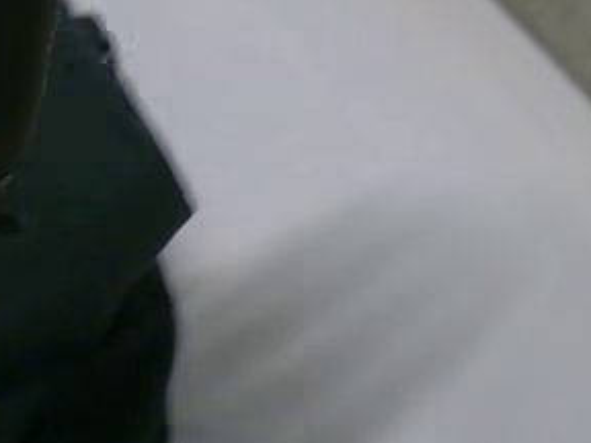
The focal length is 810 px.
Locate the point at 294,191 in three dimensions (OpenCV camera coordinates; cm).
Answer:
(0.0, -1.5, 41.2)

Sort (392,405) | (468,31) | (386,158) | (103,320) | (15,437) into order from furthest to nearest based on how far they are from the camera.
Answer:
(468,31) → (386,158) → (392,405) → (103,320) → (15,437)

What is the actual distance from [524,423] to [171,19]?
27.9 cm

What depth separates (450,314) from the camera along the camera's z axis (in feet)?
1.355

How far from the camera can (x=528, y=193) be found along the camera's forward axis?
52.2 centimetres

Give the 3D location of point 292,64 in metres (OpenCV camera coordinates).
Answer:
(-0.002, -0.093, 0.478)

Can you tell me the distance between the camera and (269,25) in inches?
19.34

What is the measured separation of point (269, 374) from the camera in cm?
34.0

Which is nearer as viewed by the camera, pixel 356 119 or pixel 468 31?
pixel 356 119

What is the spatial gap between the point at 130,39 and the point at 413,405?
22.6 cm

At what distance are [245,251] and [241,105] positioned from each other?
0.095m

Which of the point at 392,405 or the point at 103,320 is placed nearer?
the point at 103,320

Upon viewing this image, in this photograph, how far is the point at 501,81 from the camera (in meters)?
0.607

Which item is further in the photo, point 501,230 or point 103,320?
point 501,230

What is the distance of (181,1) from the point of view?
18.17 inches

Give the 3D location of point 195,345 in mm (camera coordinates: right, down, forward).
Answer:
(-37, 47, 332)

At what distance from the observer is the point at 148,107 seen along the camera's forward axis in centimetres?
39.7

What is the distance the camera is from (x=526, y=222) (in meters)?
0.501

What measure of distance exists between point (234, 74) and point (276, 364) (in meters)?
0.171

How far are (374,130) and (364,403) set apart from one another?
0.180 metres

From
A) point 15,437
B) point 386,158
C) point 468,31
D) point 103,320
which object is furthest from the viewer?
point 468,31

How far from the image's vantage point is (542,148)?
57.2cm

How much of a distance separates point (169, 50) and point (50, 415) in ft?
0.796
